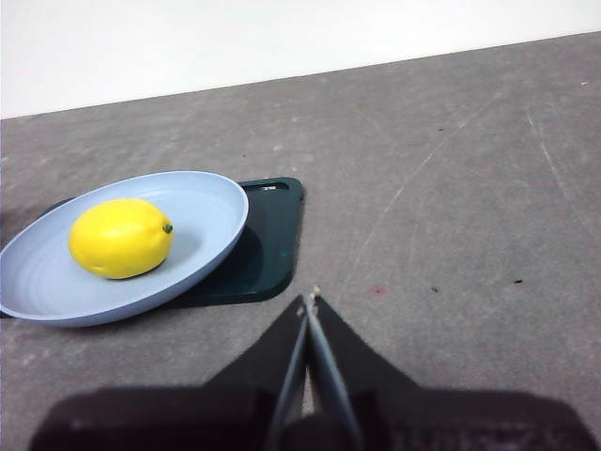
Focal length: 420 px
### To move the plate located at [49, 290] onto the spot where the lemon located at [119, 239] is, which way and how far in camera left/right, up/down and forward/back?
6.5 cm right, 4.0 cm up, 2.5 cm back

### The lemon narrower than 4 cm? Answer yes or no.
no

